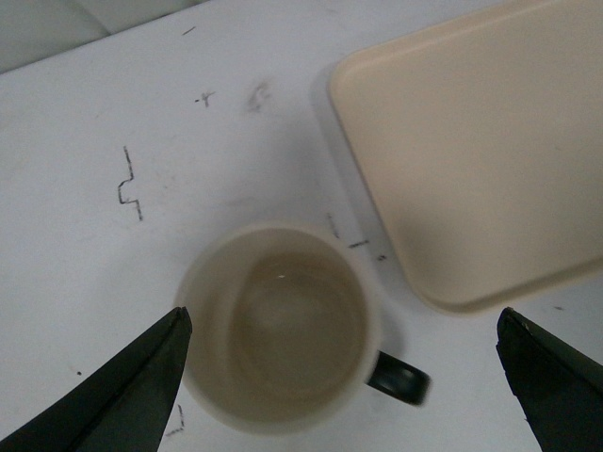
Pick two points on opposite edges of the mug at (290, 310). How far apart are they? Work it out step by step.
Actual size ~ 9.5 cm
Opposite edges: (271, 223), (315, 423)
Size in pixels = sqrt((315 - 271)**2 + (423 - 223)**2) = 205 px
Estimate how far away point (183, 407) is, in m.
0.241
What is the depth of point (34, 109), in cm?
33.9
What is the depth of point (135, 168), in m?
0.305
